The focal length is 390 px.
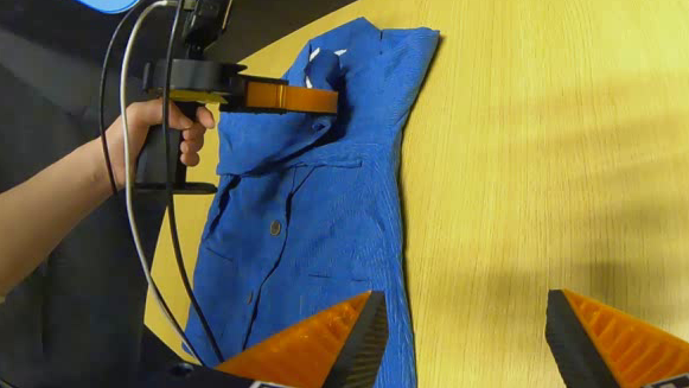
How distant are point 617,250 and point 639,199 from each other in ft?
0.147

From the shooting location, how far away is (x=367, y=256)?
351 mm

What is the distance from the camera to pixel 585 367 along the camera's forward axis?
8.0 centimetres

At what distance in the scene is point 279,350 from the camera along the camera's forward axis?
0.363 ft

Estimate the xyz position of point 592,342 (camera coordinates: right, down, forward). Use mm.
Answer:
(70, 55, 89)

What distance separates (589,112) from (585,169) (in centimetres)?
5.8

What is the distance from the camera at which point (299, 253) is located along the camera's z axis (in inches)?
16.80

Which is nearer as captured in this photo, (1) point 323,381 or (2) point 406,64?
(1) point 323,381

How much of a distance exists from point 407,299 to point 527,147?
0.595 feet

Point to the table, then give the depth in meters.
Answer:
(642,159), 0.209 meters

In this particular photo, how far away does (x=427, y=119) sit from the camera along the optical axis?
379mm

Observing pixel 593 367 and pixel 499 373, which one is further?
pixel 499 373

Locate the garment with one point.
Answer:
(307, 217)

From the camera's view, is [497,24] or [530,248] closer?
[530,248]

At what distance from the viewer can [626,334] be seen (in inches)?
3.44

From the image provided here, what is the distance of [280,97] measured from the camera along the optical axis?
0.383 metres

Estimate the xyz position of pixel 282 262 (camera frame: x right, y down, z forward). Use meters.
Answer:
(-0.077, 0.093, 0.446)

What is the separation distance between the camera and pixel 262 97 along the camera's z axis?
372 mm

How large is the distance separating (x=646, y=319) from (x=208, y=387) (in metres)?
0.246
